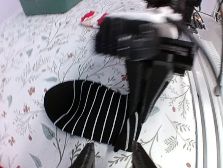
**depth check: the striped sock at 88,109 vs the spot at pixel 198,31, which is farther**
the spot at pixel 198,31

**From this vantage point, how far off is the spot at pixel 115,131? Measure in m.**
roughly 0.159m

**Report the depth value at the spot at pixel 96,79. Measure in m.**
roughly 0.215m

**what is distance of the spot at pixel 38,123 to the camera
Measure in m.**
roughly 0.165m

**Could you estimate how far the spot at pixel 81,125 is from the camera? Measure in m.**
roughly 0.161m

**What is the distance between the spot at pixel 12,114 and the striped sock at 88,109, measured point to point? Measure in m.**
roughly 0.134m

